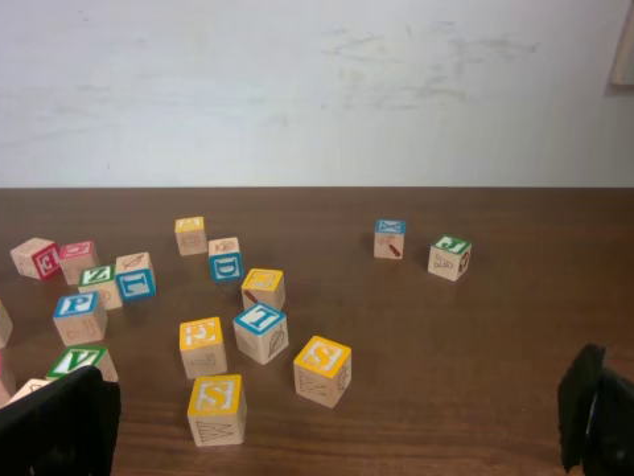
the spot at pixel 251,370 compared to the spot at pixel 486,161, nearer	spot at pixel 251,370
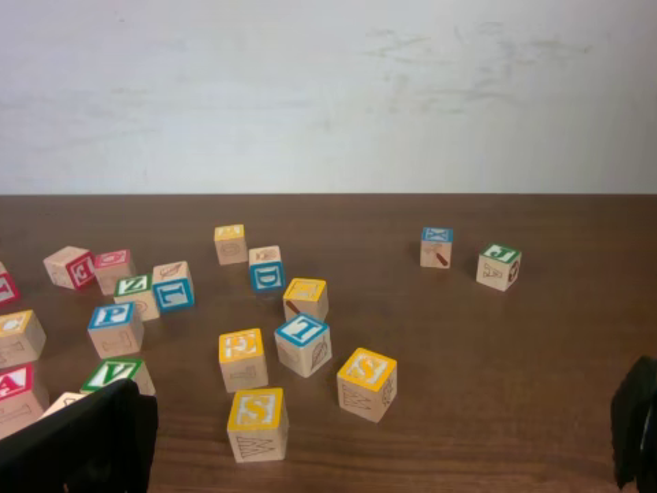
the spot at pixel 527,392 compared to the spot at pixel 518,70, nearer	spot at pixel 527,392
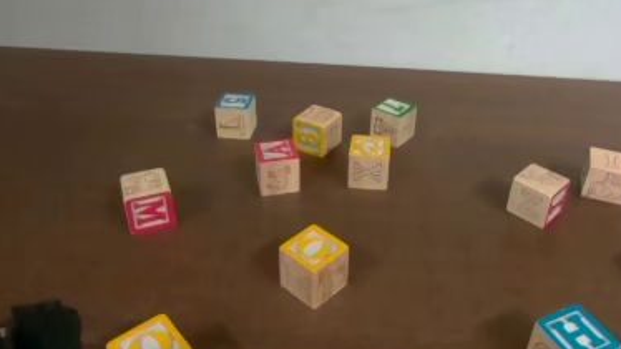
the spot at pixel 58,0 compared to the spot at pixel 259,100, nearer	spot at pixel 259,100
